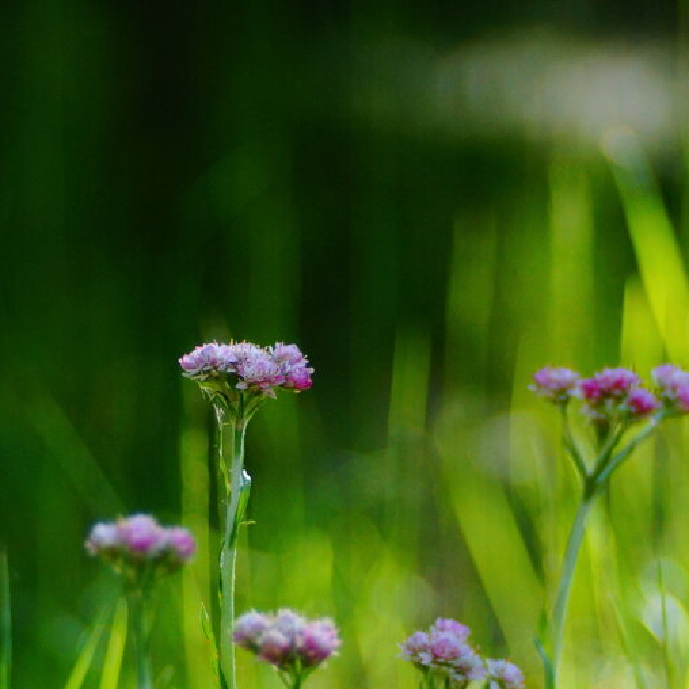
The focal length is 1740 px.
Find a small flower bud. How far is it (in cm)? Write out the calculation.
Pixel: (140, 544)
Edges: (86, 539), (193, 549)
Apparent size = √((193 − 86)² + (549 − 539)²) = 107 px
Real size ≈ 1.8 cm
Depth = focal length × real size ÷ apparent size = 1740 × 1.8 ÷ 107 = 29.3 cm
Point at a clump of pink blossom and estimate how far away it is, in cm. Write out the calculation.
Pixel: (248, 368)
Edges: (181, 364), (311, 372)
Apparent size = √((311 − 181)² + (372 − 364)²) = 130 px
Real size ≈ 2.4 cm
Depth = focal length × real size ÷ apparent size = 1740 × 2.4 ÷ 130 = 32.1 cm
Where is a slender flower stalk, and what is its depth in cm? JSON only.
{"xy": [235, 412], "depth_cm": 32.4}
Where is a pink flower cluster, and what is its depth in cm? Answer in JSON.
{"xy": [621, 392], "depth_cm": 33.9}
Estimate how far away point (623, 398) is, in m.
0.339
